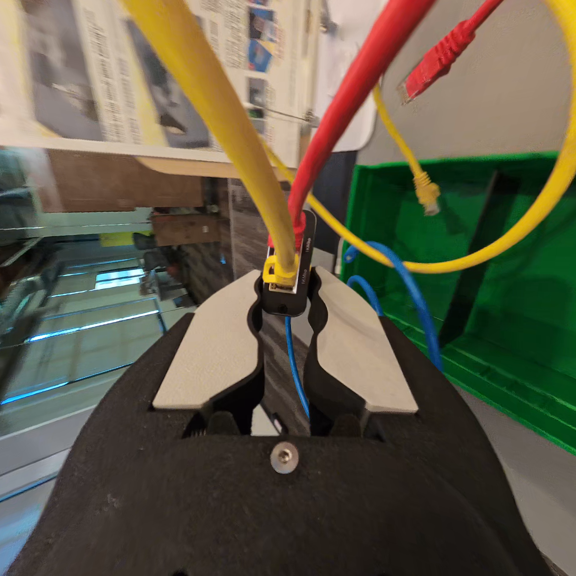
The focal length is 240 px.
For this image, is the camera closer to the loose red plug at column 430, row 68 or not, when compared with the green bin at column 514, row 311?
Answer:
yes
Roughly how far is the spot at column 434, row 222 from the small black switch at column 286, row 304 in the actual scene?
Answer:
about 13 inches
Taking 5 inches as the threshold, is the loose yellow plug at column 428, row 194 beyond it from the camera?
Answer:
yes
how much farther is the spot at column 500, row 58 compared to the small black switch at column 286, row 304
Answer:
about 6 inches
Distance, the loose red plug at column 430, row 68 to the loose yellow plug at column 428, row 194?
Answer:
about 6 inches
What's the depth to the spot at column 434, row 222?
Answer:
about 13 inches
